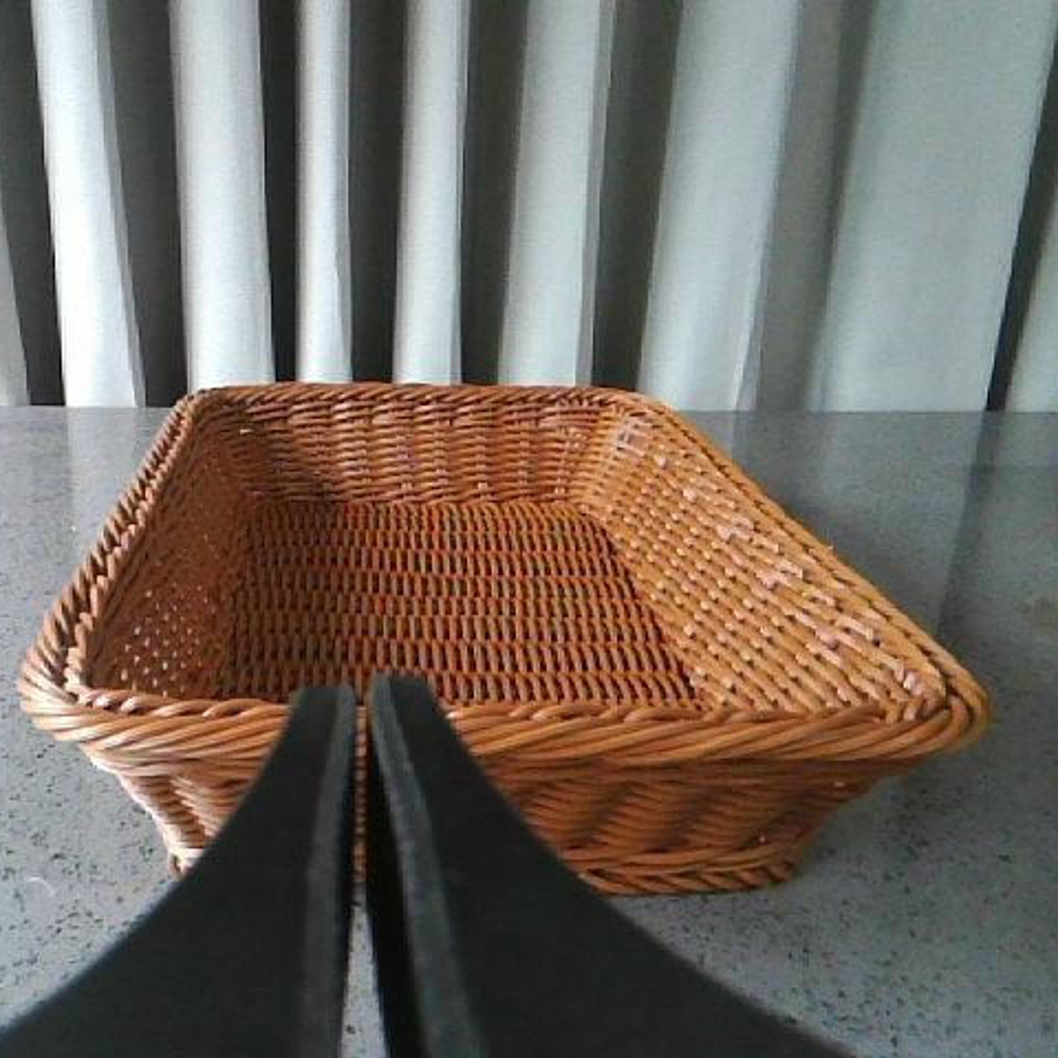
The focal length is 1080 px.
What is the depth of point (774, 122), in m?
0.702
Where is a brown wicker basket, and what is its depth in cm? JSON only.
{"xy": [776, 686], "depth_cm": 35.0}
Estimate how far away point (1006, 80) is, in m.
0.699
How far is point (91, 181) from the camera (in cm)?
71.6
